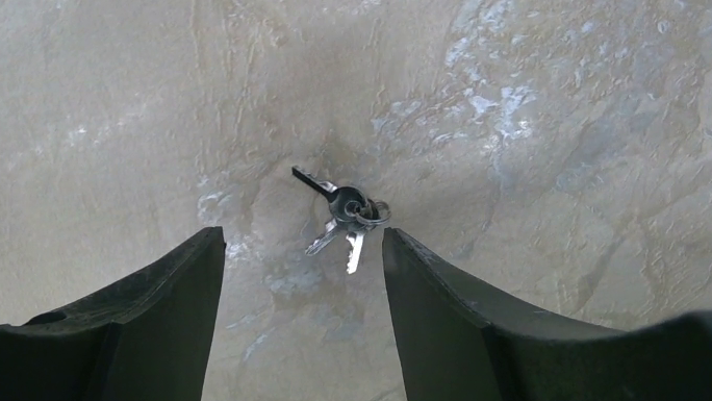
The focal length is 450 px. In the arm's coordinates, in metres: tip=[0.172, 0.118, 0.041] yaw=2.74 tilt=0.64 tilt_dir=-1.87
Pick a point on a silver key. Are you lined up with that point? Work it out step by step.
Silver key: at (360, 212)
Spot straight below the gripper: (310, 217)
Offset right in the image ≈ 0.019 m
Offset up in the image ≈ 0.003 m
Image right, in the arm's axes = (cos(yaw), sin(yaw)) = (cos(2.74), sin(2.74)) = (-0.920, 0.391)
Image up, in the arm's axes = (-sin(yaw), cos(yaw)) = (-0.391, -0.920)
Move = offset right × image right + offset up × image up = 0.019 × (-0.920, 0.391) + 0.003 × (-0.391, -0.920) = (-0.019, 0.005) m
Target = tip + move = (0.172, 0.118) + (-0.019, 0.005) = (0.153, 0.123) m
Distance to move = √((-0.019)² + 0.005²) = 0.01965 m
Lined up (within 0.02 m)? 0.01965 < 0.02, so yes
